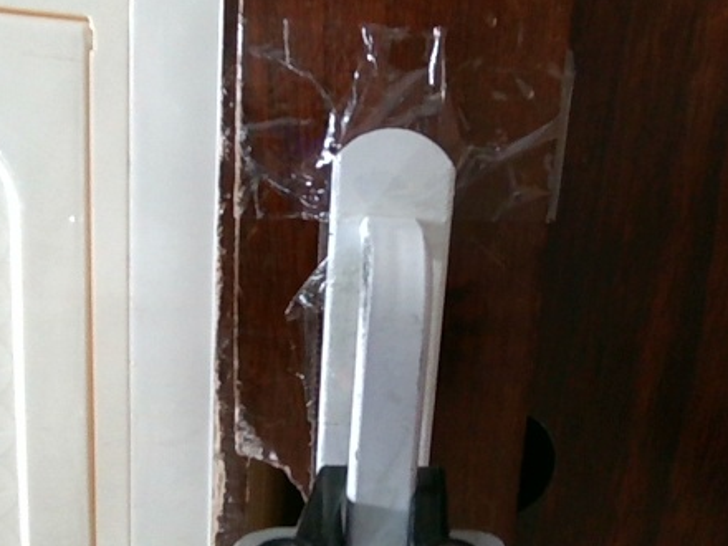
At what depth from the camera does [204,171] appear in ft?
0.68

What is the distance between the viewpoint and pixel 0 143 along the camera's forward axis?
204 millimetres

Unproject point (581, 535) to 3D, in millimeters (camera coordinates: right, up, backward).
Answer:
(79, -95, -227)

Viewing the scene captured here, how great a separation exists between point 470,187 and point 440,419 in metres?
0.06

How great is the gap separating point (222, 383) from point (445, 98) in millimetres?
95

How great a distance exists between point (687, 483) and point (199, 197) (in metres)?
0.20

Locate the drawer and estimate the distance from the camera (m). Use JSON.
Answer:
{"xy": [682, 272], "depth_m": 0.204}

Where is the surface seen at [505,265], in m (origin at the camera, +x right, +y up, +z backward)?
(0.037, 0.002, -0.164)

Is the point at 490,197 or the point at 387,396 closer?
the point at 387,396

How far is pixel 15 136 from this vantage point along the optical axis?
0.666 ft

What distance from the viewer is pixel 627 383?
0.699 ft

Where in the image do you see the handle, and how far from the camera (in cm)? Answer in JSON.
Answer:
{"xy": [378, 353], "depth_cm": 13.5}

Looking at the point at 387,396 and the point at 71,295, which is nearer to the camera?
the point at 387,396

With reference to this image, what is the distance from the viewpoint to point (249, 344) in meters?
0.17

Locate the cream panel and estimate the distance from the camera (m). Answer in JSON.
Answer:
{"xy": [33, 272], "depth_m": 0.212}

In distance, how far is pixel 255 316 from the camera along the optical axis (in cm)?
17.0

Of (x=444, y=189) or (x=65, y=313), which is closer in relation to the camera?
(x=444, y=189)

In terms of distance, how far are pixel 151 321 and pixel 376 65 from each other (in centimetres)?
11.5

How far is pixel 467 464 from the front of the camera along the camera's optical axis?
177 mm

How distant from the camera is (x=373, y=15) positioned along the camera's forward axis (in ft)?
0.50
